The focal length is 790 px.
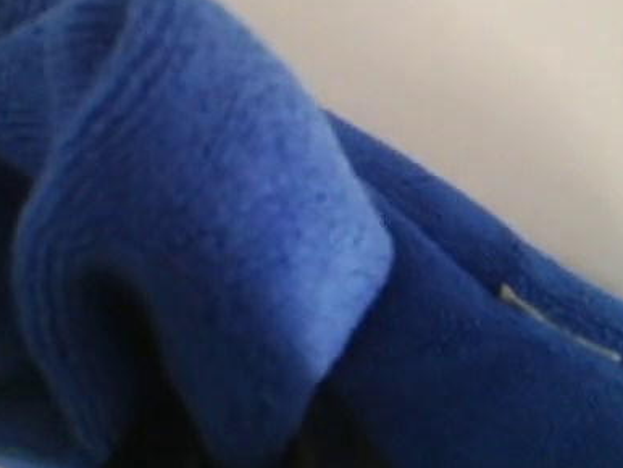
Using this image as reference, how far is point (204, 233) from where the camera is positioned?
3.53 inches

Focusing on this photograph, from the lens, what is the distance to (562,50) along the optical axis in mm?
153

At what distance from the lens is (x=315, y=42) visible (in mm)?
143

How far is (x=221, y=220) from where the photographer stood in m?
0.090

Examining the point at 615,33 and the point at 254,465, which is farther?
the point at 615,33

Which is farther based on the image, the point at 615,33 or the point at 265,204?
the point at 615,33

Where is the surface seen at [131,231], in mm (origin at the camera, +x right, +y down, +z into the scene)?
(-20, 0, 89)

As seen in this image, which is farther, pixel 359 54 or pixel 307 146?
pixel 359 54

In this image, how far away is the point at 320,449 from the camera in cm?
9.4

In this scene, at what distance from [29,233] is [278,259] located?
1.13 inches

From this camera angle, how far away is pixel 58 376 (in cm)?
9.4

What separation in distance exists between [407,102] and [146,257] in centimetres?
7.6

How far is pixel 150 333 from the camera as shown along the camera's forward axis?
9.6cm

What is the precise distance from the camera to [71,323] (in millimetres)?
92

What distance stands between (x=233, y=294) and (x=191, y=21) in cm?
3.2

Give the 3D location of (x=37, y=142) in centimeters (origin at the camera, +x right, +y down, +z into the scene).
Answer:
(-3.3, -1.1, 9.4)

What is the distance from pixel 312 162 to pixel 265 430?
0.107 ft

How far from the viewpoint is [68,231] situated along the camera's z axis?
89mm

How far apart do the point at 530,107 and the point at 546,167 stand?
0.012 m

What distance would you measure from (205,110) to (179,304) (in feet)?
0.074

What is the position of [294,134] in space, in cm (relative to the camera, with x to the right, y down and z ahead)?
(-0.2, -1.2, 9.7)
